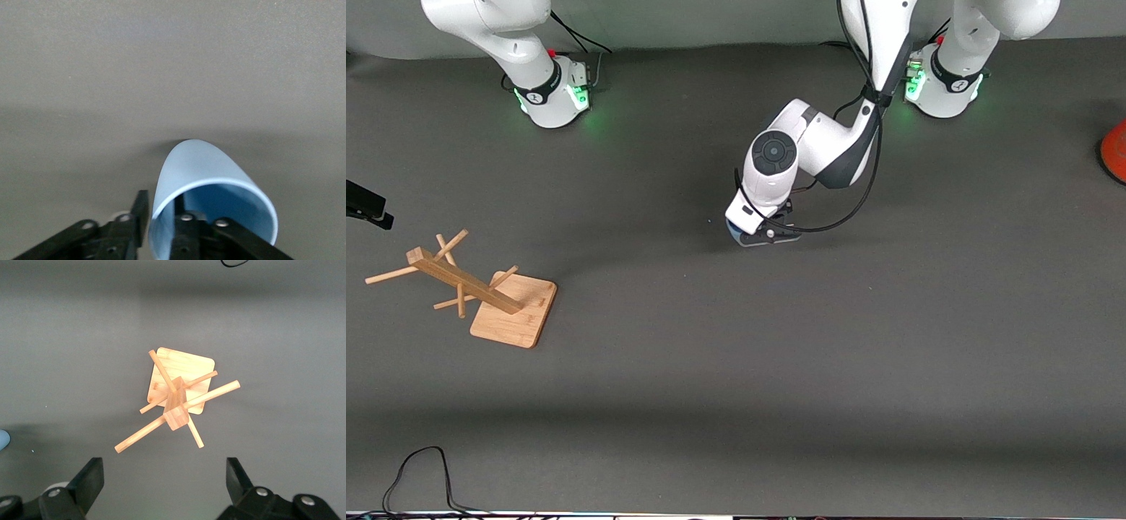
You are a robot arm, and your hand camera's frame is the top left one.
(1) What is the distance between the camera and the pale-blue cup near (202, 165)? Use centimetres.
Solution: approximately 14.7 centimetres
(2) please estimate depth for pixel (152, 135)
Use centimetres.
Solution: approximately 21.5 centimetres
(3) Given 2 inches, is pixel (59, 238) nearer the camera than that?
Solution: no
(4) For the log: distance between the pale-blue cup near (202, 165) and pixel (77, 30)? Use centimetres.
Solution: approximately 16.0 centimetres
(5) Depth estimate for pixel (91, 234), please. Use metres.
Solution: approximately 0.105 metres
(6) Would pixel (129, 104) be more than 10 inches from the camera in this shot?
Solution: no
